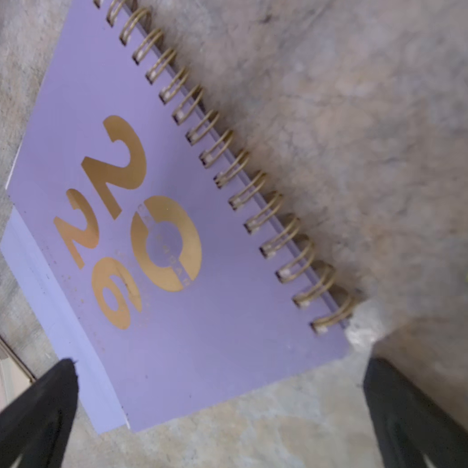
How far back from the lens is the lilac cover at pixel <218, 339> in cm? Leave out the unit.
12.0
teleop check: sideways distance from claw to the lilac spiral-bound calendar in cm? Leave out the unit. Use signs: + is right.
-0.7
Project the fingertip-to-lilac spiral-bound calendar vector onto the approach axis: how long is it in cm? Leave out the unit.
2.7
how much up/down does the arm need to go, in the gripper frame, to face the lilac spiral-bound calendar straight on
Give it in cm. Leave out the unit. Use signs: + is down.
-0.2
